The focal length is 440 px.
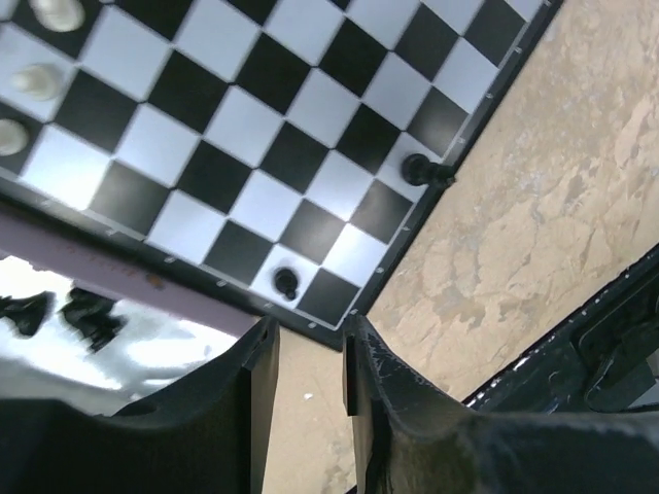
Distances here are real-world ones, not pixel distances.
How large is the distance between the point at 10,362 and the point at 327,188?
0.21m

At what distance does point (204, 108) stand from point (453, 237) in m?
0.18

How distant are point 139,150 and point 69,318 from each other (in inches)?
4.17

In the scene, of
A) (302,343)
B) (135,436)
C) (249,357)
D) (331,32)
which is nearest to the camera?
(135,436)

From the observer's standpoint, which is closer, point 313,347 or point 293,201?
point 293,201

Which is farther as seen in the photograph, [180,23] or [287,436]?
[287,436]

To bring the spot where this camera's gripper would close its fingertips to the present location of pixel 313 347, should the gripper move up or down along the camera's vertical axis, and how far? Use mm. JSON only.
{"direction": "down", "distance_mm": 43}

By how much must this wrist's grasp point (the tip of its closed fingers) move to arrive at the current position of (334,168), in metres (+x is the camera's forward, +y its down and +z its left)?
(0.109, -0.072, -0.007)

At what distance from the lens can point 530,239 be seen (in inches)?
12.86

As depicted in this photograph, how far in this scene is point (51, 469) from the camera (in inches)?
1.28

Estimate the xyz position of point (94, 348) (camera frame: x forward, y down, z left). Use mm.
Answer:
(254, 58, 135)

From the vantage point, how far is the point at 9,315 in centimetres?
24.5

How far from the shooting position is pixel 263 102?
236mm

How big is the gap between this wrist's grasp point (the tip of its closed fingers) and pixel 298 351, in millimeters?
162

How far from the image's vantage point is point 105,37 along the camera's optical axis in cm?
21.0

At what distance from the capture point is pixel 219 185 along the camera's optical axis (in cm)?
24.3

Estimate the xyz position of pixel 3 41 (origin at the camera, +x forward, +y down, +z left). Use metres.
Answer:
(0.201, -0.092, 0.146)

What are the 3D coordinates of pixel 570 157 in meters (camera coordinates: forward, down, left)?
(0.315, -0.065, -0.175)

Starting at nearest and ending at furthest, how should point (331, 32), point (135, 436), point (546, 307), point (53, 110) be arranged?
point (135, 436) < point (53, 110) < point (331, 32) < point (546, 307)

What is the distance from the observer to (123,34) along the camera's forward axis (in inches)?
8.33

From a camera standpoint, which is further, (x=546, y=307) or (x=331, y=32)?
(x=546, y=307)

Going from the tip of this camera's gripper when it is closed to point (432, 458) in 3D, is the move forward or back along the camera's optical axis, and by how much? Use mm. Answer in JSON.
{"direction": "back", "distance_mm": 109}

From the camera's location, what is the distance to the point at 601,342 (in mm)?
360

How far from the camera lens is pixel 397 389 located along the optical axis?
0.09 metres

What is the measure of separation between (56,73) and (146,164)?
0.182 ft

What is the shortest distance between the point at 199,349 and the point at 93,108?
15.1 cm

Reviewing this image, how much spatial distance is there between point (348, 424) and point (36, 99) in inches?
11.10
